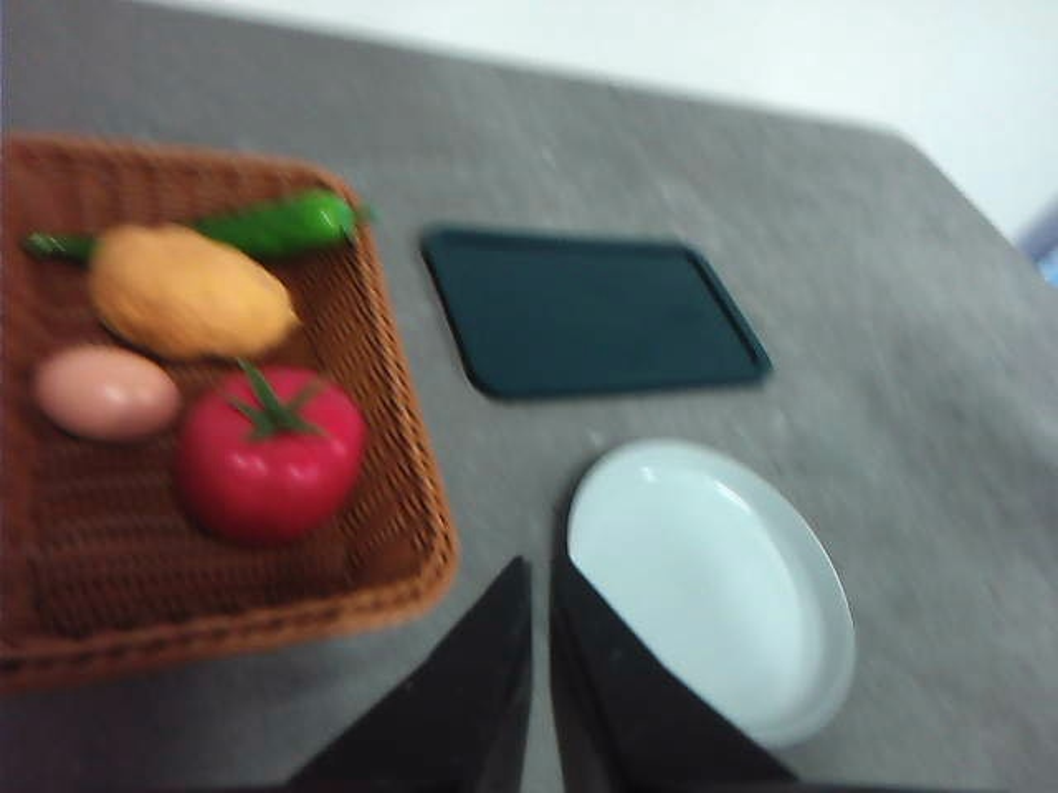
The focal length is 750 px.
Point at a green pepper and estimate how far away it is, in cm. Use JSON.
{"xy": [283, 222], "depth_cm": 41.7}
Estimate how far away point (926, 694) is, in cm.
47.4
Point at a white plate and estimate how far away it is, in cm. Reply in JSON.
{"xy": [729, 580], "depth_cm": 46.4}
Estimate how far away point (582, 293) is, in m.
0.586
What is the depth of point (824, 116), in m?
1.046
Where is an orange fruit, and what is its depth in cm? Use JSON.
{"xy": [184, 293], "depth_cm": 36.0}
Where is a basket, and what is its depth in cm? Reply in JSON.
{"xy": [399, 562], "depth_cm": 34.0}
